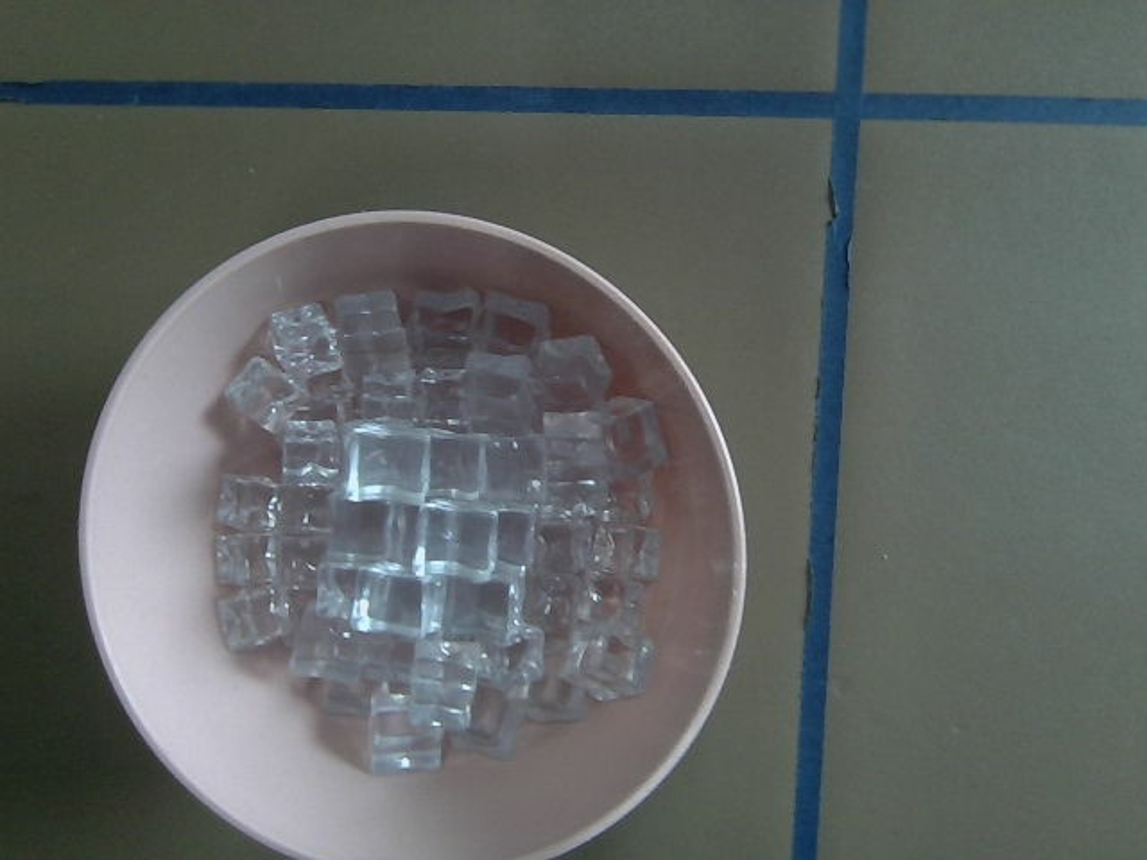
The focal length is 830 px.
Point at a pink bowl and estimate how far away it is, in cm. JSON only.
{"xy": [224, 717], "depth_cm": 28.3}
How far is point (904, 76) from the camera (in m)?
0.32
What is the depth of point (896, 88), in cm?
32.1
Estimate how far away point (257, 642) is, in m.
0.30
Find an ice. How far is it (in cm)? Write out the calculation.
Location: (305, 344)
Edges: (296, 308), (312, 374)
Size in the image = sqrt((312 - 296)**2 + (374 - 308)**2) = 68 px
Actual size ~ 2.3 cm
Depth = focal length * actual size / size in the image = 830 * 2.3 / 68 = 28.1 cm
